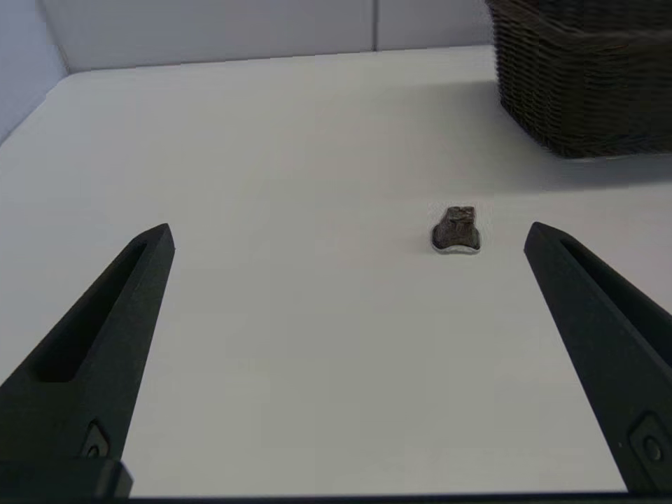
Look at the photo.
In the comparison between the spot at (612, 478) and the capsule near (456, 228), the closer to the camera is the spot at (612, 478).
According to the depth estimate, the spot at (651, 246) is 31.1 cm from the camera.
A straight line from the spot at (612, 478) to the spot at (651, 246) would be 17.7 cm long.
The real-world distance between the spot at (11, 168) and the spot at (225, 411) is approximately 35.6 cm.
